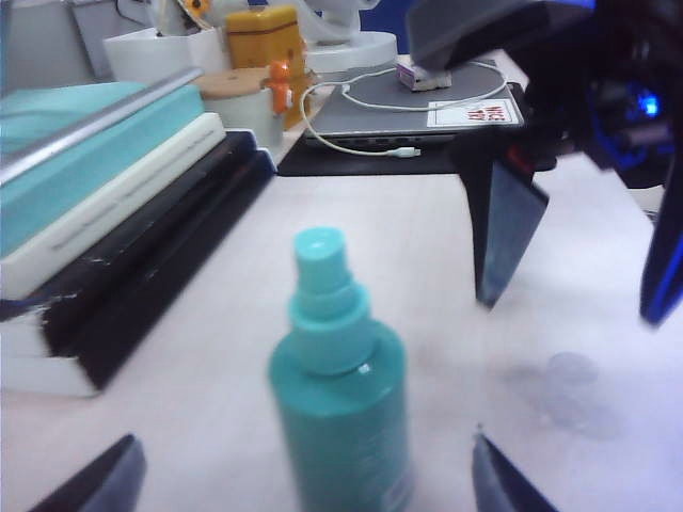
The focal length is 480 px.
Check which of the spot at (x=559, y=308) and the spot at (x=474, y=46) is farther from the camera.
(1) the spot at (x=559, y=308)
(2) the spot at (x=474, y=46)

1

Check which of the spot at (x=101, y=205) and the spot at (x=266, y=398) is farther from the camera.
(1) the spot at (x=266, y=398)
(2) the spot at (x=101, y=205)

2

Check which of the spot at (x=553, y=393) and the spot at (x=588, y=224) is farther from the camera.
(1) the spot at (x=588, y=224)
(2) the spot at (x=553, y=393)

1

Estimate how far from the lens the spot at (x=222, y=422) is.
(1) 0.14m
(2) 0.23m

2

